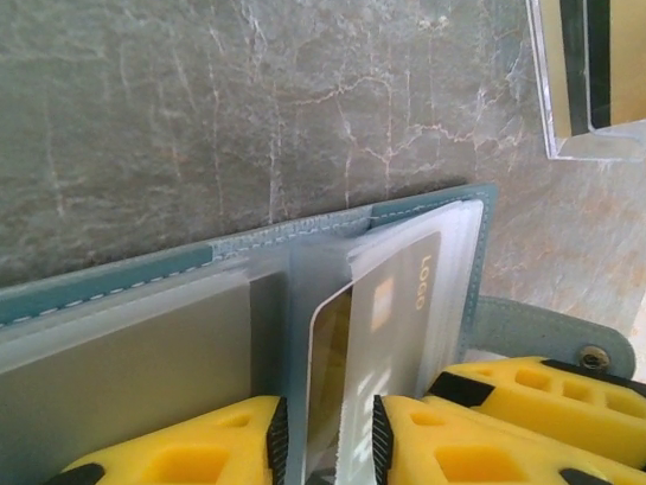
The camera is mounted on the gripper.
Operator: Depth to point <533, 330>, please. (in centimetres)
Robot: 15.8 cm.
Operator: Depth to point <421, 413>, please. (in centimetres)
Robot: 8.1 cm.
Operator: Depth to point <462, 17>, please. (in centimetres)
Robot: 11.7 cm.
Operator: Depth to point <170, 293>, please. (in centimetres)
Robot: 7.2 cm.
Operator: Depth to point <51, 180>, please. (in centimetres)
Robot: 6.1 cm.
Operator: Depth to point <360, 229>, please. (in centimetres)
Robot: 10.6 cm.
